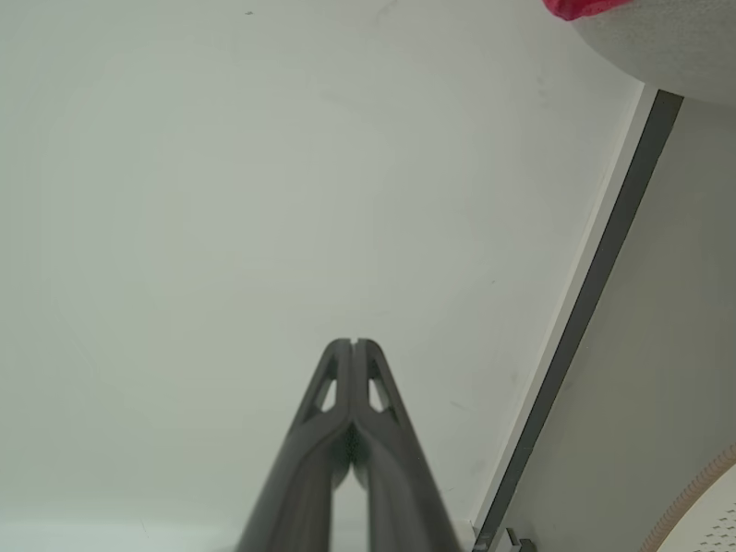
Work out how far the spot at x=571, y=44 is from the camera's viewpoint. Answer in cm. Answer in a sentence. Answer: The z-distance from the camera to the spot at x=571, y=44 is 61.2 centimetres.
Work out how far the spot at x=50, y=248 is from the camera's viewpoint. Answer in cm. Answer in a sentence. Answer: The z-distance from the camera to the spot at x=50, y=248 is 66.6 centimetres.
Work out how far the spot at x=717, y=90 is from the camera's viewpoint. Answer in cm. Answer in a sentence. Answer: The z-distance from the camera to the spot at x=717, y=90 is 29.4 centimetres.
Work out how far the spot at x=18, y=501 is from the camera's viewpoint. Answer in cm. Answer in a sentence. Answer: The z-distance from the camera to the spot at x=18, y=501 is 89.0 centimetres.
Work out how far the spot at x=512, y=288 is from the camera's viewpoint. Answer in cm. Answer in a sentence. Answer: The z-distance from the camera to the spot at x=512, y=288 is 76.6 centimetres.
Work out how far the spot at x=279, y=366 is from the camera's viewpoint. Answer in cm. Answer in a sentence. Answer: The z-distance from the camera to the spot at x=279, y=366 is 79.9 centimetres.
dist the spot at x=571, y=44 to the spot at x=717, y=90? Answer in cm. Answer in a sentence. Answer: Between the spot at x=571, y=44 and the spot at x=717, y=90, the distance is 36.8 centimetres.
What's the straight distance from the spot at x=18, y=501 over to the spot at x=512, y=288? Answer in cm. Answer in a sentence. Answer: A straight line from the spot at x=18, y=501 to the spot at x=512, y=288 would be 111.2 centimetres long.
